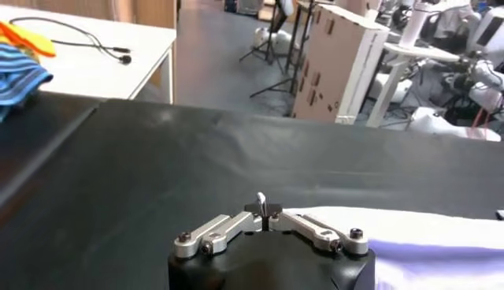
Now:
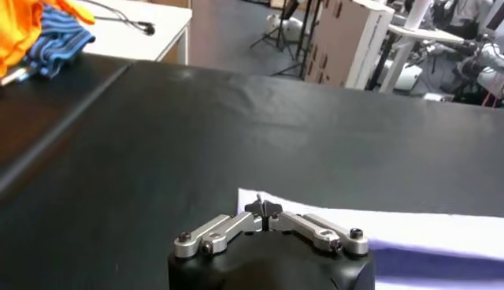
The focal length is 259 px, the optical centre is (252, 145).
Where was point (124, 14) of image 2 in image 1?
[98, 39]
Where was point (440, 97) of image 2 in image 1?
[433, 111]
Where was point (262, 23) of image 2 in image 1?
[251, 35]
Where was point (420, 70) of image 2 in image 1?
[410, 83]
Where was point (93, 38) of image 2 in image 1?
[50, 76]
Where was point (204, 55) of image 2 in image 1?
[191, 72]
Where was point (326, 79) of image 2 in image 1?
[319, 98]
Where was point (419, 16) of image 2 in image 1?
[414, 35]
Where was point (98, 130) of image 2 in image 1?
[41, 214]
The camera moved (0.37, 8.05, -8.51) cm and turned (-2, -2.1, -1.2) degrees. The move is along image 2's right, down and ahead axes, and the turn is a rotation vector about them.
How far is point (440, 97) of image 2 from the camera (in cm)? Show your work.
Same point in image 1: (433, 111)
Lens distortion: small
Without the rotation = (433, 111) rotated by (2, 2.1, 1.2) degrees = (449, 105)
Shift in x = 449 - 440 = 9 px, too small to triangulate
Depth by eye: about 209.3 cm
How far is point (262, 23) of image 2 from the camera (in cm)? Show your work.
Same point in image 1: (251, 35)
Lens distortion: small
Without the rotation = (251, 35) rotated by (2, 2.1, 1.2) degrees = (263, 24)
Shift in x = 263 - 262 = 1 px, too small to triangulate
Depth by eye: about 447.8 cm
